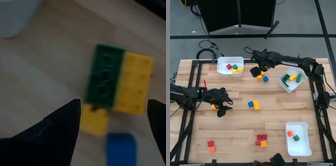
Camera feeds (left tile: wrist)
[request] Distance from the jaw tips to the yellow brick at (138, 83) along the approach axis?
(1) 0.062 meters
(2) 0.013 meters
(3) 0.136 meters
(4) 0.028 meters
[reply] (1) 0.062 meters
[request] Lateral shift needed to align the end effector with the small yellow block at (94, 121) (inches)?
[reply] left: 0.6 inches
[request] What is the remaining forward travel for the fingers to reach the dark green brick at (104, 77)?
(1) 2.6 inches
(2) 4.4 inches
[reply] (1) 2.6 inches
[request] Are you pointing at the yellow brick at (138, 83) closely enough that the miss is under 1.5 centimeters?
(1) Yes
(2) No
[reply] (2) No
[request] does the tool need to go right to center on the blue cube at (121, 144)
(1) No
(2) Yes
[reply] (2) Yes
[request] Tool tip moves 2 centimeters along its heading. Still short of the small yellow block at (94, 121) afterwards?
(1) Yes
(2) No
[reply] (1) Yes
